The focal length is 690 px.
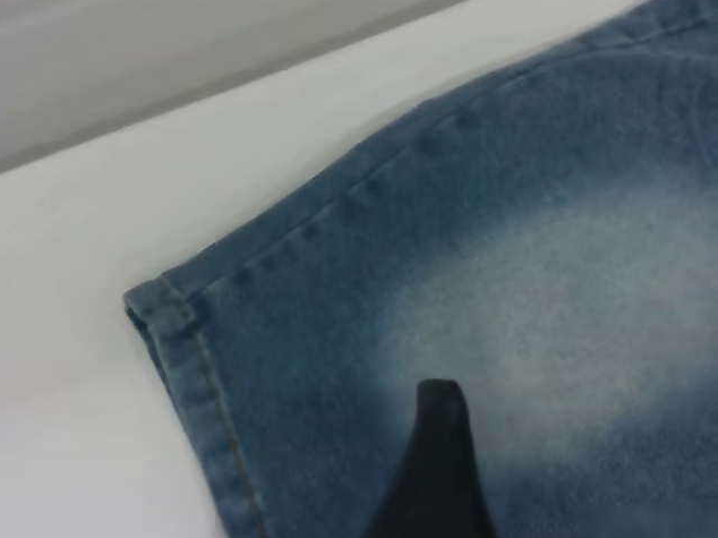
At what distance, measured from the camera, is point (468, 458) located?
0.316 ft

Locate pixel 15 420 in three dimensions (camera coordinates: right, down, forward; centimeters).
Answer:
(-14.4, 6.4, 29.4)

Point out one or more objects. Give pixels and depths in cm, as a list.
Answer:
- leg hem (197, 372): 29.8 cm

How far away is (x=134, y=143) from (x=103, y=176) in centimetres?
2.1

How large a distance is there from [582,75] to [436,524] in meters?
0.299

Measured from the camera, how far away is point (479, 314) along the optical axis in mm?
301

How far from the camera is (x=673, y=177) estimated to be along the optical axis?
323 mm

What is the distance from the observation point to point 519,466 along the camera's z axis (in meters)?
0.282

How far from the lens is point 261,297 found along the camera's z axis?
307 millimetres

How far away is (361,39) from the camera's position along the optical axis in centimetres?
36.9

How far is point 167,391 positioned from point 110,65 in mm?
182

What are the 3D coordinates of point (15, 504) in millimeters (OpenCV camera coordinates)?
(-139, 96, 284)

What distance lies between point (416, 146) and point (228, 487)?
17.3 cm

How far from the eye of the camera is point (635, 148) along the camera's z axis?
325mm

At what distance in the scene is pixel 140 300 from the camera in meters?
0.309
